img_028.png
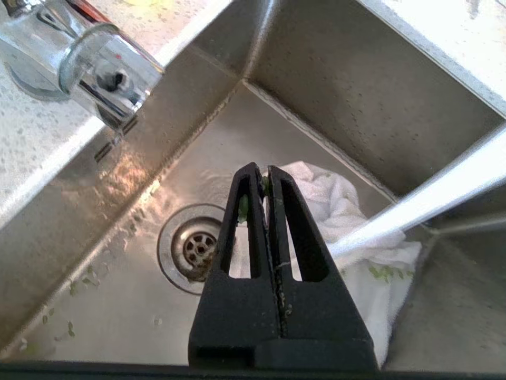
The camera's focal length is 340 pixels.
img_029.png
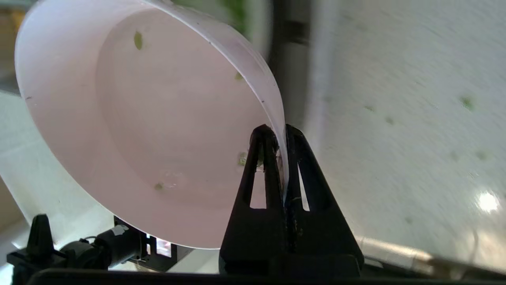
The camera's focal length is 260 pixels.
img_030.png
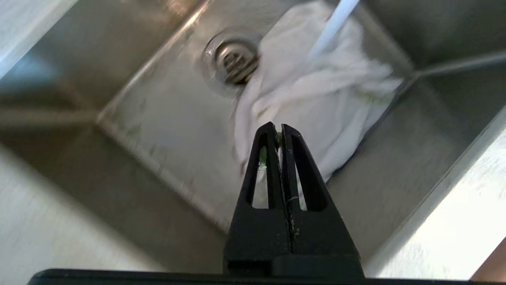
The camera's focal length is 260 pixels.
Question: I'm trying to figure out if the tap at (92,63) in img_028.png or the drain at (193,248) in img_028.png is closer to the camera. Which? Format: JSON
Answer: {"result": "tap"}

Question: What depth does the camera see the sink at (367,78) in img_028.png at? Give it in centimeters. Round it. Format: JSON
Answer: {"result_cm": 43}

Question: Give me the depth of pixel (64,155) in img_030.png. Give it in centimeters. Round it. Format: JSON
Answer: {"result_cm": 30}

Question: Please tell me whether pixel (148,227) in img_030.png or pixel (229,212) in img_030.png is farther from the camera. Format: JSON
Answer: {"result": "pixel (229,212) in img_030.png"}

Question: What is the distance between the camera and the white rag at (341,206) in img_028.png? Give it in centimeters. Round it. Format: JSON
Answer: {"result_cm": 50}

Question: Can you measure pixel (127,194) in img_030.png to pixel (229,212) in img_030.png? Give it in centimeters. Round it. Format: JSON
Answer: {"result_cm": 18}

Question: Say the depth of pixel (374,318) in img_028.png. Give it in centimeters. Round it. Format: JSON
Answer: {"result_cm": 47}

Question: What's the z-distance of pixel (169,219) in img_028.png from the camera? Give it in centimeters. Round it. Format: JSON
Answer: {"result_cm": 45}

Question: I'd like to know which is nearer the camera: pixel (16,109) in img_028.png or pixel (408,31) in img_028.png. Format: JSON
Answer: {"result": "pixel (16,109) in img_028.png"}

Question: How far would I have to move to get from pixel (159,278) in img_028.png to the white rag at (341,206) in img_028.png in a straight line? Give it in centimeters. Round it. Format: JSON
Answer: {"result_cm": 27}

